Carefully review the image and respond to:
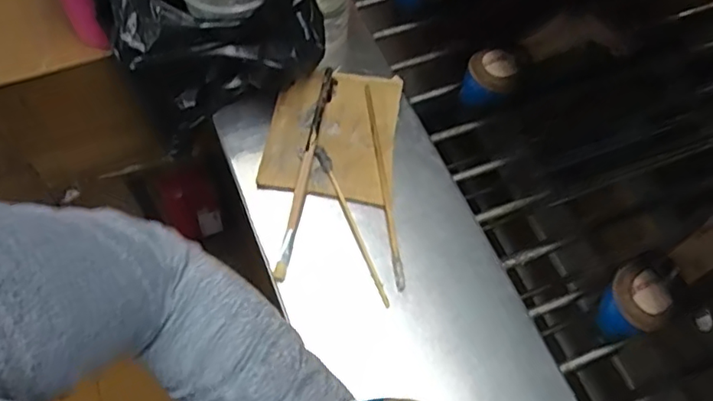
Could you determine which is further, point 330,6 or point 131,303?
point 330,6

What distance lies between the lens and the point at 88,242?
263 millimetres

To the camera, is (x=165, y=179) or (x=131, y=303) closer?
(x=131, y=303)

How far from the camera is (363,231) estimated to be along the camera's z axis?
656 millimetres

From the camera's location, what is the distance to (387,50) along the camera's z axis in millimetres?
903

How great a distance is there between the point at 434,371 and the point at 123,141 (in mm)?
742

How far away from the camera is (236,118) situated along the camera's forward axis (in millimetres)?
724

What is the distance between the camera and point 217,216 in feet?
4.235

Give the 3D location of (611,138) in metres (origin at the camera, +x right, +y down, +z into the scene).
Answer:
(0.468, -0.114, 1.074)

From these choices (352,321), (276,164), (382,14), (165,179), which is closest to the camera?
(352,321)

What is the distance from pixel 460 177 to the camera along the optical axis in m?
0.756

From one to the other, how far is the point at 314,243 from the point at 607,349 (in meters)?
0.344

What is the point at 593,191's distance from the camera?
3.458 ft

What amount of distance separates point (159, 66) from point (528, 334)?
0.504 meters

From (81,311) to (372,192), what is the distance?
0.463 meters

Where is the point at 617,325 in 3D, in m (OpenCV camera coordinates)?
(0.272, 0.130, 0.609)

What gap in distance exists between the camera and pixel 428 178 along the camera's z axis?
692mm

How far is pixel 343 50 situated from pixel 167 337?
545 millimetres

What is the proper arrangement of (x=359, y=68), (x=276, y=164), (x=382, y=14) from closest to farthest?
(x=276, y=164), (x=359, y=68), (x=382, y=14)

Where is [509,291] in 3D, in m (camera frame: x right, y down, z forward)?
(0.165, 0.098, 0.630)

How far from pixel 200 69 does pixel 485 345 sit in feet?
1.457

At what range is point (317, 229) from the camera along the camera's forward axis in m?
0.652

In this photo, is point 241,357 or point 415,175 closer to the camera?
point 241,357
